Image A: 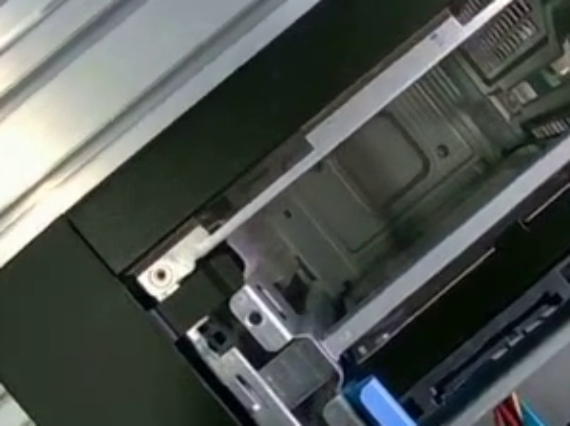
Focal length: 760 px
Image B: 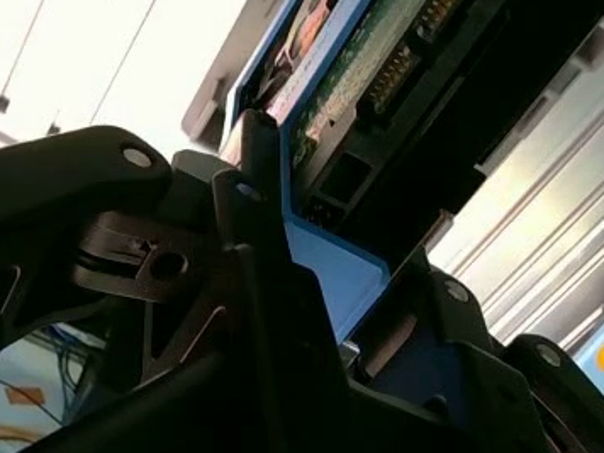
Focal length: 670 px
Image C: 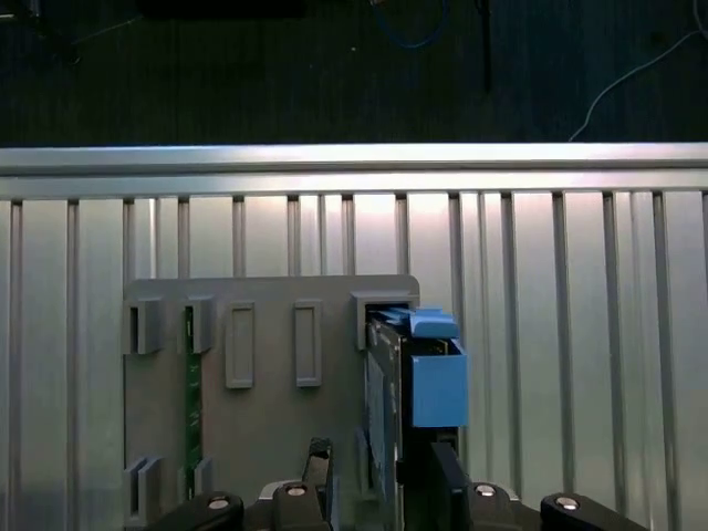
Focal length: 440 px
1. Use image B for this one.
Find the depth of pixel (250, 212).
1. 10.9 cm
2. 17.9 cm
1.
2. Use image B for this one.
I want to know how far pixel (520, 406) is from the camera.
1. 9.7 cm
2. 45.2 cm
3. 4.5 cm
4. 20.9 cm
1.
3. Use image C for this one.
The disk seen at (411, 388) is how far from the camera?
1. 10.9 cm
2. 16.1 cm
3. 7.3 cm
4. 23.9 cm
2.
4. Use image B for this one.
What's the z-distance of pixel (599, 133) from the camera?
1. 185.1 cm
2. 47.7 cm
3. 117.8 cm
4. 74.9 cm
2.
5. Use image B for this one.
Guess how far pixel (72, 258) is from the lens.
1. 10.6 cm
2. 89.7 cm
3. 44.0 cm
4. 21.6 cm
1.
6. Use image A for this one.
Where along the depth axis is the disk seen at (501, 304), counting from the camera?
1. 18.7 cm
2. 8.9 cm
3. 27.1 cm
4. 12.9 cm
1.
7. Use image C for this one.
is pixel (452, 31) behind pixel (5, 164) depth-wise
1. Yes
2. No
1.
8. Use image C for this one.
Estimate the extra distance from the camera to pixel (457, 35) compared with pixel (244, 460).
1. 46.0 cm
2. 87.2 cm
2.
